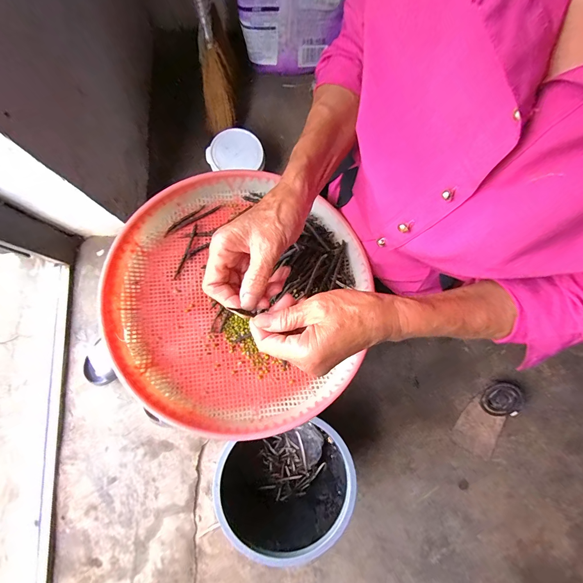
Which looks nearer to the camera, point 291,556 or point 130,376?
point 130,376

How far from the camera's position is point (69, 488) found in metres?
0.734

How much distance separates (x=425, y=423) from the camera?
2.761 ft

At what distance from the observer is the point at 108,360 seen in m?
0.778

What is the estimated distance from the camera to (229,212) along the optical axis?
1.511 feet

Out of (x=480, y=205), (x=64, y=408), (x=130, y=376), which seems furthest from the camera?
(x=64, y=408)

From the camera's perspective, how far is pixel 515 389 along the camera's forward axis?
2.615ft

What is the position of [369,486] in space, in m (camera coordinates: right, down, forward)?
(0.208, 0.520, 0.813)

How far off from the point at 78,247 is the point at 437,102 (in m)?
0.889

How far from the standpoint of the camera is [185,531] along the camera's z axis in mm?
761

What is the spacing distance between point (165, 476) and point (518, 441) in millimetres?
941

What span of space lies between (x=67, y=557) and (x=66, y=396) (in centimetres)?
36.8

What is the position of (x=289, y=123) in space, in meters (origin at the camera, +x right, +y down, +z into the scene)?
(-0.007, -0.555, 1.006)

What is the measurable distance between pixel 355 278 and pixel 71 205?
597 mm

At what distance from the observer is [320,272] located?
1.431 feet

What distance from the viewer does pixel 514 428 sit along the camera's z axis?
835mm

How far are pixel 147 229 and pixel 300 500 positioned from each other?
2.154 feet

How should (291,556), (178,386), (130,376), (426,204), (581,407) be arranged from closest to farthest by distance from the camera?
1. (426,204)
2. (130,376)
3. (178,386)
4. (291,556)
5. (581,407)

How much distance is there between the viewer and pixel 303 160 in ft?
0.965

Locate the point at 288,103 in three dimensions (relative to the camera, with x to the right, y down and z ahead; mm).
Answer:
(-11, -619, 1002)

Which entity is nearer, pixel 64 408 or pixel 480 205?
pixel 480 205

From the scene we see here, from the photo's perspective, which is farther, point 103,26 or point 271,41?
point 271,41

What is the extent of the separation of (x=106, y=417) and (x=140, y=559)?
13.57 inches
